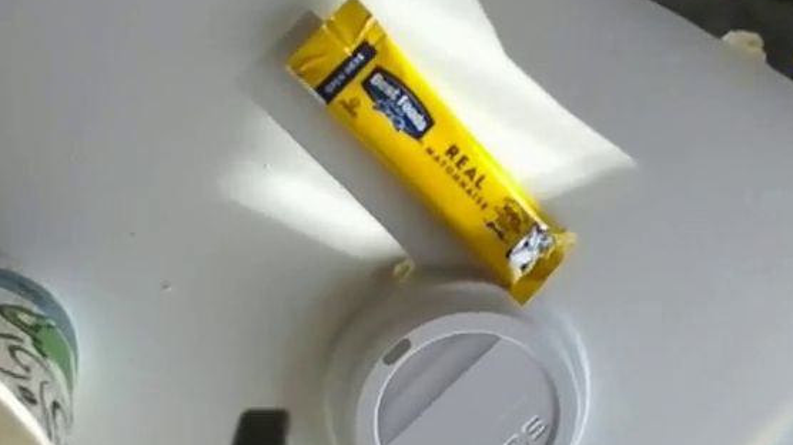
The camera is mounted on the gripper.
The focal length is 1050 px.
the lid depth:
36 centimetres
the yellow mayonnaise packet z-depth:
31 centimetres
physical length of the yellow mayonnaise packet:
11 centimetres
